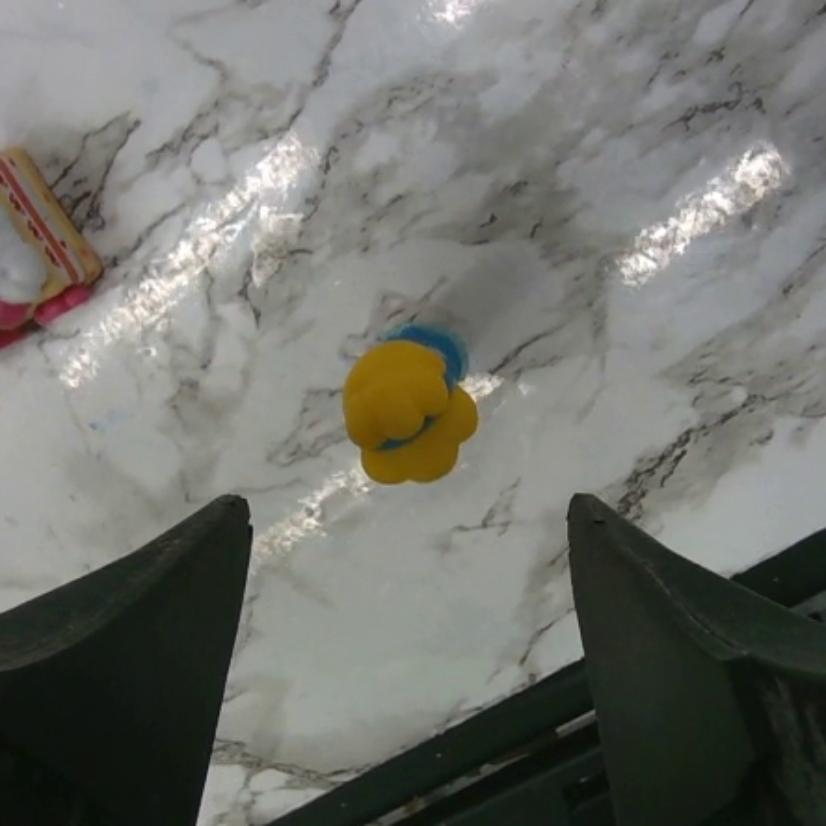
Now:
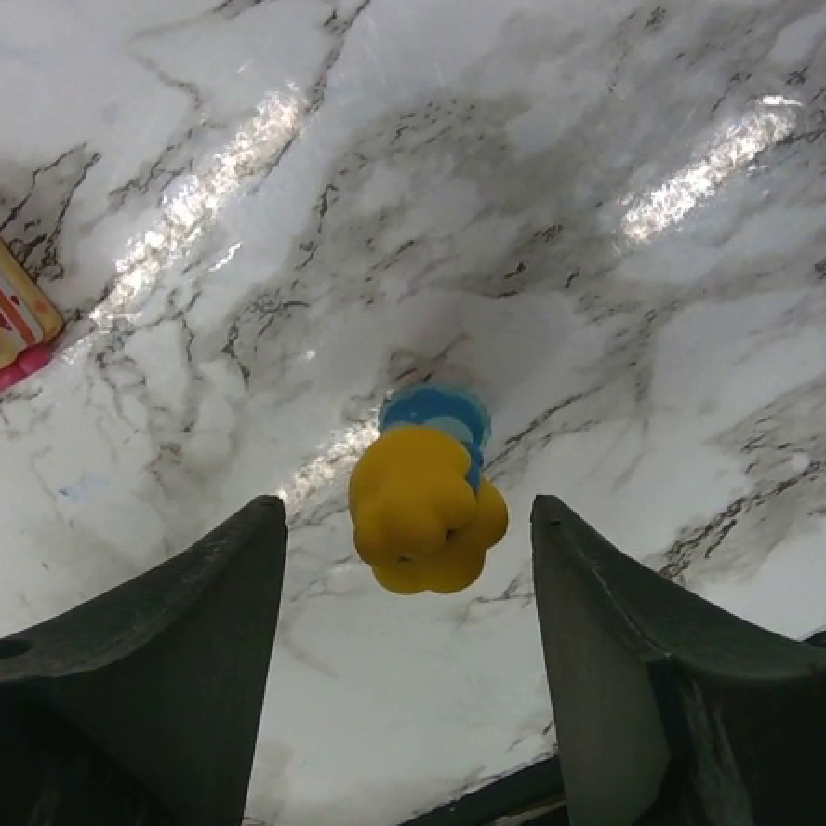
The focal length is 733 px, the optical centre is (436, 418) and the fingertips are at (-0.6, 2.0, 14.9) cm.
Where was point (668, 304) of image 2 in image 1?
[618, 250]
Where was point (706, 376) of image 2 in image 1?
[653, 315]
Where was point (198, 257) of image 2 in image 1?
[218, 211]
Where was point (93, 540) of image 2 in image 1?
[118, 473]
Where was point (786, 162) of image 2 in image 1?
[711, 127]
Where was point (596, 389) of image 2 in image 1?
[559, 328]
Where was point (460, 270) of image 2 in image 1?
[441, 221]
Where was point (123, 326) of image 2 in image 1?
[153, 271]
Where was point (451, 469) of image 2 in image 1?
[430, 370]
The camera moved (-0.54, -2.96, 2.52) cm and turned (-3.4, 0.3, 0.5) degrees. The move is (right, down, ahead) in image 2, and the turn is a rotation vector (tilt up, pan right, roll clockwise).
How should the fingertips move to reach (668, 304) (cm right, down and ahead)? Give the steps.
Match in image 1: (618, 250)
Lens distortion: small
Corrected for the turn = (618, 250) rotated by (3.4, -0.3, -0.5) degrees = (615, 202)
Parallax in y = 202 - 304 = -102 px
Pixels from centre = 202 - 418 = -216 px
Depth = (focal length * move down - pixels from centre * move ahead) / parallax = (733 * (-2.96) - (-216) * 2.52) / (-102) = (-2169.68 - (-544.32)) / (-102) = -1625.36 / (-102) = 15.9 cm
Right of the camera = (x - centre x) * depth / focal length = (668 - 436) * 15.9 / 733 = 5.0 cm
Down from the camera = (y - centre y) * depth / focal length = (304 - 418) * 15.9 / 733 = -2.5 cm
Offset = (right, down, depth) - fingertips = (5.0, -2.5, 15.9) - (-0.6, 2.0, 14.9) = (5.6, -4.5, 1.0) cm
If I closed now, would that point be between the fingertips? no
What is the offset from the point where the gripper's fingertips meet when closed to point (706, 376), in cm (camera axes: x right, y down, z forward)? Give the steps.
Match in image 1: (653, 315)
Lens distortion: small
Corrected for the turn = (653, 315) rotated by (3.4, -0.3, -0.5) degrees = (650, 269)
Parallax in y = 269 - 376 = -107 px
Pixels from centre = 269 - 418 = -149 px
Depth = (focal length * move down - pixels from centre * move ahead) / parallax = (733 * (-2.96) - (-149) * 2.52) / (-107) = (-2169.68 - (-375.48)) / (-107) = -1794.2 / (-107) = 16.8 cm
Right of the camera = (x - centre x) * depth / focal length = (706 - 436) * 16.8 / 733 = 6.2 cm
Down from the camera = (y - centre y) * depth / focal length = (376 - 418) * 16.8 / 733 = -1.0 cm
Offset = (right, down, depth) - fingertips = (6.2, -1.0, 16.8) - (-0.6, 2.0, 14.9) = (6.8, -3.0, 1.9) cm
If I closed now, would that point be between the fingertips? no
